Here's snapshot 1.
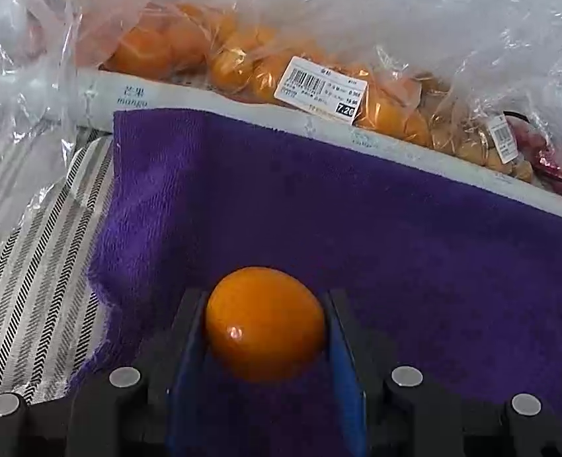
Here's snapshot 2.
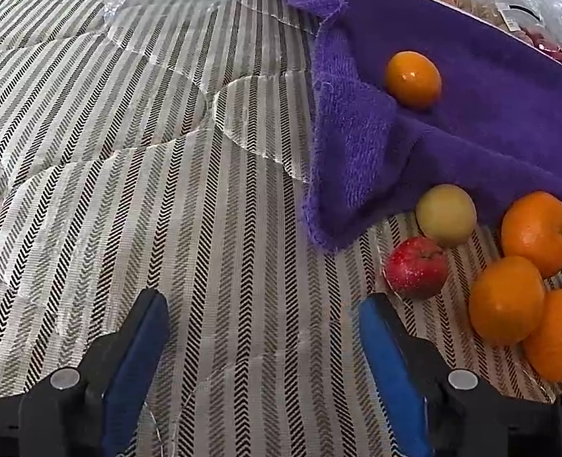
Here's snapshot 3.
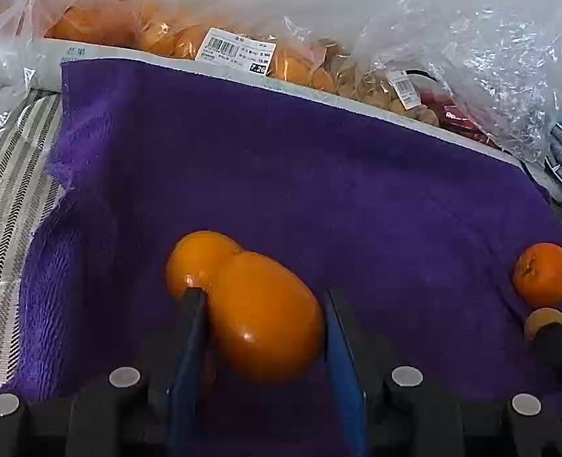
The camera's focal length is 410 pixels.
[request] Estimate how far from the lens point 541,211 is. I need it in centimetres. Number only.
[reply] 29.0
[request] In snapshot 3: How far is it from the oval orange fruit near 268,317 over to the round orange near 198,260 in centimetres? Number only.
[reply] 4.4
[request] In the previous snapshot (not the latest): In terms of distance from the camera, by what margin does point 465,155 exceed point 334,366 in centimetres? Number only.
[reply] 3.0
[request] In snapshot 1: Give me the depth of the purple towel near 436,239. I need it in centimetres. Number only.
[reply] 22.4
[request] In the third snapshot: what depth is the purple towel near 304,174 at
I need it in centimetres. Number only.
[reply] 24.1
